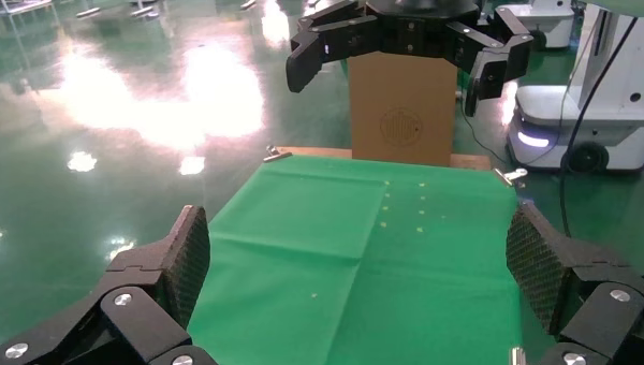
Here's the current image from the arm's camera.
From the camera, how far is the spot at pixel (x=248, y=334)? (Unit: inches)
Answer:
~28.3 inches
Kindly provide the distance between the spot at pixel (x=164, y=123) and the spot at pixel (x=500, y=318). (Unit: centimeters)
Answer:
~309.2 centimeters
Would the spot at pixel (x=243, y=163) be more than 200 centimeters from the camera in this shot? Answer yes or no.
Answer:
yes
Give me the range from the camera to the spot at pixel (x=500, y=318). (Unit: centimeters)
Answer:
~72.8 centimeters
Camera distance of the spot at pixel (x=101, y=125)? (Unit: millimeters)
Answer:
~3374 millimeters
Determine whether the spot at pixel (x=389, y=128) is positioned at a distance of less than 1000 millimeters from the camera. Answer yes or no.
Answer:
no
